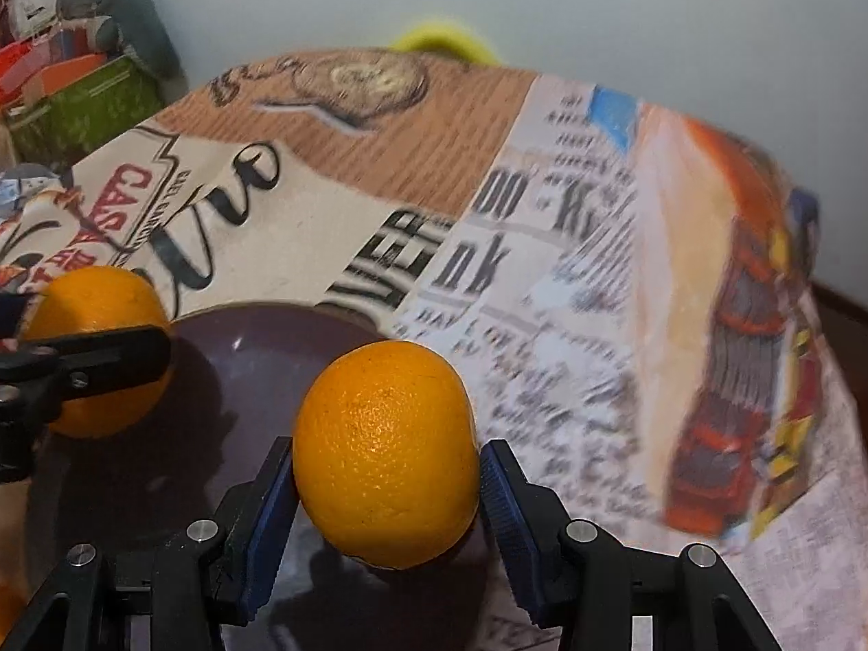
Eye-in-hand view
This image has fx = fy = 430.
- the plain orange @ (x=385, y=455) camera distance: 0.097 m.
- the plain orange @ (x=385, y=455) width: 0.048 m.
